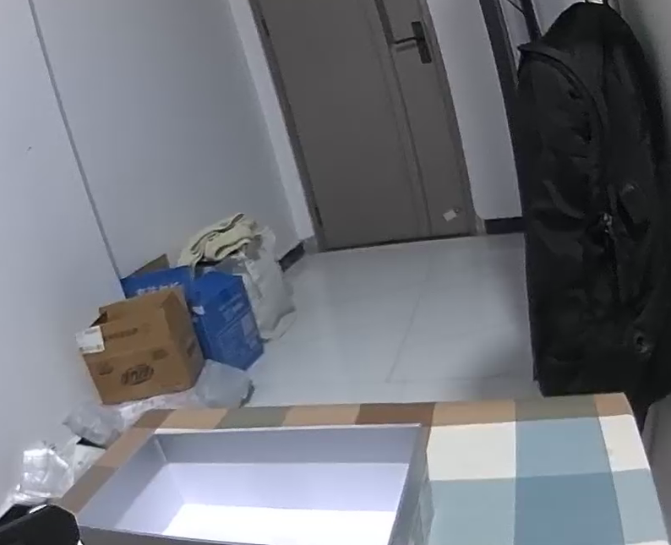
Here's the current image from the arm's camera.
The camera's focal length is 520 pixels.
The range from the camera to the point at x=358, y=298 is 2.02 meters.
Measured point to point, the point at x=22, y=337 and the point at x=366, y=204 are 1.93 meters apart.
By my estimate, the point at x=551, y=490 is 0.28 meters from the camera.
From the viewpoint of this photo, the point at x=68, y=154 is 1.35 meters away.
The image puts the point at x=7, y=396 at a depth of 1.03 meters.
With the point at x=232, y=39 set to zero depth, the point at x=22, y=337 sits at -1.32 meters.
